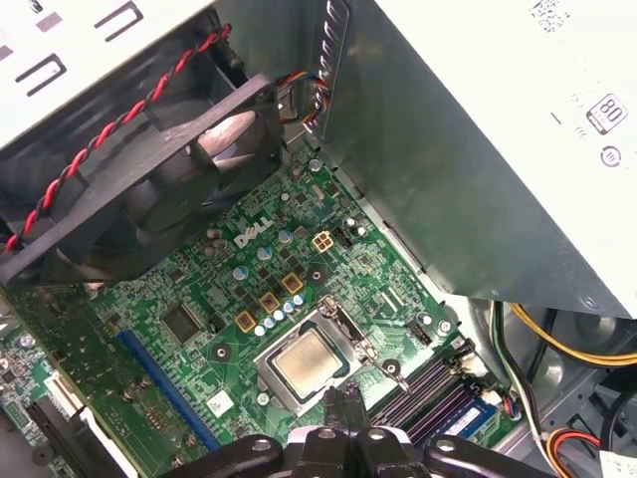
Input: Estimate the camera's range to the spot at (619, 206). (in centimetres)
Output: About 11.5 cm.
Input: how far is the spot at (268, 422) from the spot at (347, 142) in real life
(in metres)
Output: I get 0.174 m.
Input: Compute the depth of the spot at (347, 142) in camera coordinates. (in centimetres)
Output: I'd estimate 21.9 cm.
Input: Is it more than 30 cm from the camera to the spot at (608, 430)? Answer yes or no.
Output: No.
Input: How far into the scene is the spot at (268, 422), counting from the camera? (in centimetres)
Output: Estimated at 24.1 cm.
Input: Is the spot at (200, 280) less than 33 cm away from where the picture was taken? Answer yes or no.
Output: Yes.
